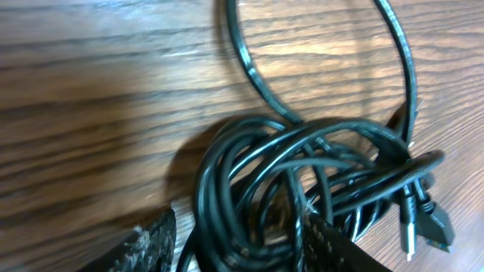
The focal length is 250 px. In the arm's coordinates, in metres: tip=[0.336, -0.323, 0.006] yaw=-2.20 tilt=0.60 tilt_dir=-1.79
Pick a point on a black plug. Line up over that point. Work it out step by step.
Black plug: pixel (434, 225)
Spot straight below the gripper: (240, 223)
Offset right in the picture ≈ 0.098 m
Offset up in the picture ≈ -0.018 m
Picture right, in the arm's axes = (cos(yaw), sin(yaw)) = (cos(-2.20), sin(-2.20)) = (-0.589, -0.808)
Picture up, in the arm's axes = (-sin(yaw), cos(yaw)) = (0.808, -0.589)
Move = offset right · picture right + offset up · picture up = 0.098 · (-0.589, -0.808) + (-0.018) · (0.808, -0.589) = (-0.072, -0.069) m
Target = tip + move = (0.336, -0.323) + (-0.072, -0.069) = (0.264, -0.392) m
Distance to move = √((-0.072)² + (-0.069)²) = 0.100 m
Lined up already (within 0.02 m)? 0.100 ≥ 0.02, so no
